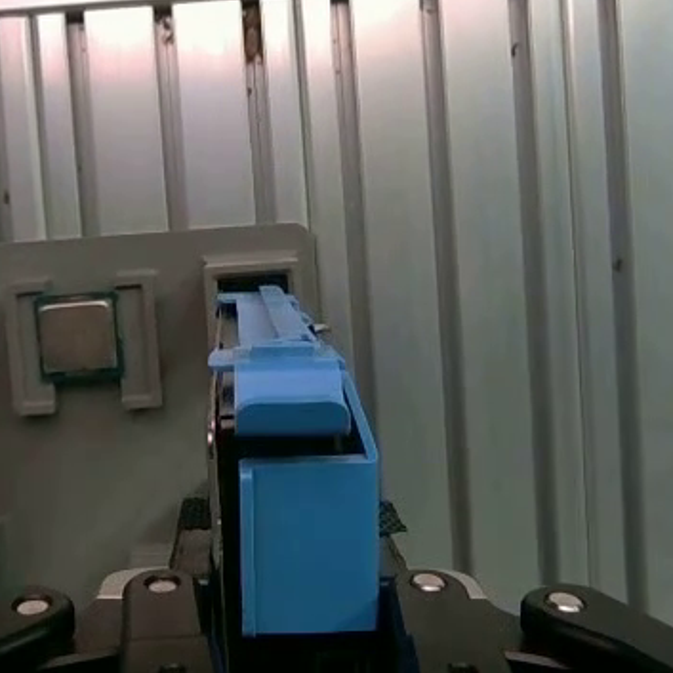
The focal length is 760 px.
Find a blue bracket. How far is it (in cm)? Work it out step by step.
Pixel: (307, 509)
Edge pixels: (238, 468), (376, 451)
Size in pixels = √((376 - 238)² + (468 - 451)²) = 139 px
Physical size ≈ 2.1 cm
Depth = focal length × physical size / size in pixels = 760 × 2.1 / 139 = 11.5 cm
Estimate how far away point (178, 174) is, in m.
0.35
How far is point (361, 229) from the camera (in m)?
0.35
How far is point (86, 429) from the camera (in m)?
0.34
